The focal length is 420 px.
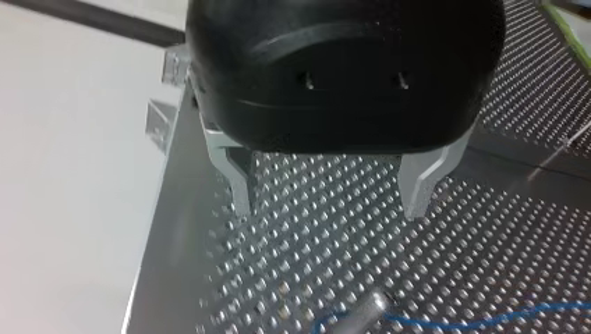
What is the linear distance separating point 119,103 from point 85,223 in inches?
6.21

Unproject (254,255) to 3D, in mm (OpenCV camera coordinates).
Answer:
(-39, 64, 360)

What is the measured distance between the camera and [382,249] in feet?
1.346

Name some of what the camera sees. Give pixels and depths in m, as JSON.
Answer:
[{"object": "upright post", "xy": [363, 313], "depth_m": 0.195}]

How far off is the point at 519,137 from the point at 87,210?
58.7cm

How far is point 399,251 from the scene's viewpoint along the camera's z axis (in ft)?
1.368

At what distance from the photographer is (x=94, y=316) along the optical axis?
29.1 cm

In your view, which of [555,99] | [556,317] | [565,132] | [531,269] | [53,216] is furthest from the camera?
[555,99]

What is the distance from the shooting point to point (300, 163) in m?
0.448

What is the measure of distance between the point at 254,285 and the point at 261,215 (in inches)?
2.79

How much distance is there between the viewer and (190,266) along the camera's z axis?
335mm

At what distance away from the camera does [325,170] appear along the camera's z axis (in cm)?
45.4

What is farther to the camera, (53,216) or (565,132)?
(565,132)

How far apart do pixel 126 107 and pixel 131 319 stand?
234 millimetres

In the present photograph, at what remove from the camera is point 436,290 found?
402mm

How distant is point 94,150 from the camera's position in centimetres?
38.6

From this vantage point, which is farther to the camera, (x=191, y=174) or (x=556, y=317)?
(x=556, y=317)

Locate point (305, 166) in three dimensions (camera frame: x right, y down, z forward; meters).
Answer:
(0.006, -0.015, 0.449)
